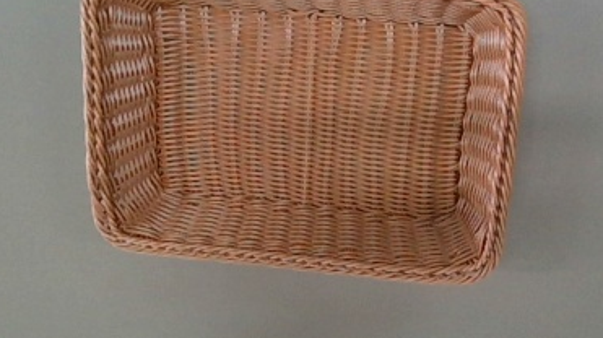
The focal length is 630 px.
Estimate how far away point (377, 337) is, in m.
0.602
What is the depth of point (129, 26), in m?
0.510
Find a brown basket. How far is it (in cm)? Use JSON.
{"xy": [308, 119], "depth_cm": 55.5}
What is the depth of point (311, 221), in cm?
55.8
